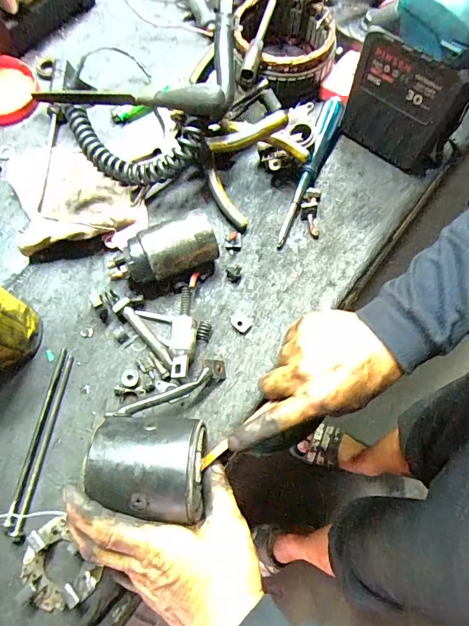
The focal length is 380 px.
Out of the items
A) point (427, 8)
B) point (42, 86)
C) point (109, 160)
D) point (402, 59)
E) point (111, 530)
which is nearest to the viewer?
point (111, 530)

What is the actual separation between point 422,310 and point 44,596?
0.393 metres

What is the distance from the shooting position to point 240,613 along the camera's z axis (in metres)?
0.264

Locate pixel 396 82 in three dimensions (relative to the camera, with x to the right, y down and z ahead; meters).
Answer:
(0.164, -0.233, 0.383)

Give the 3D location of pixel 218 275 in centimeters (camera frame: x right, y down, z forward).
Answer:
(-1.8, -4.2, 42.0)

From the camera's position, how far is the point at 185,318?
0.382 meters

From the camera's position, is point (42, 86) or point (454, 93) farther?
point (42, 86)

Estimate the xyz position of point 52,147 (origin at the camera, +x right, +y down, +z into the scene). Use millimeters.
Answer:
(-211, -191, 438)

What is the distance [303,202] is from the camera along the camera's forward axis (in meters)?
0.434

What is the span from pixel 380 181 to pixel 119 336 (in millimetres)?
356

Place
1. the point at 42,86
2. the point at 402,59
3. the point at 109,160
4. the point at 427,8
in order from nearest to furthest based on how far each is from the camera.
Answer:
the point at 427,8
the point at 402,59
the point at 109,160
the point at 42,86

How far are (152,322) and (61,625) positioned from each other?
267mm

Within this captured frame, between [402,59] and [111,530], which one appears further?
[402,59]

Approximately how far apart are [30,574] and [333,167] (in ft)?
1.690

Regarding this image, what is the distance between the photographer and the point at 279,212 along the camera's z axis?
17.54 inches

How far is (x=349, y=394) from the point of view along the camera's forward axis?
313mm

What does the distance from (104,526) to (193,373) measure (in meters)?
0.154

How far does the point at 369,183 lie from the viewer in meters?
0.460

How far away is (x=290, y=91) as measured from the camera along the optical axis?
1.533 ft

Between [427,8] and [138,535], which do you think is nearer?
[138,535]

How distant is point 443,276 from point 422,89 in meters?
0.201

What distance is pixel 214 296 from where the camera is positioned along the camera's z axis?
0.412 meters

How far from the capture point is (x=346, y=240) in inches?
17.18
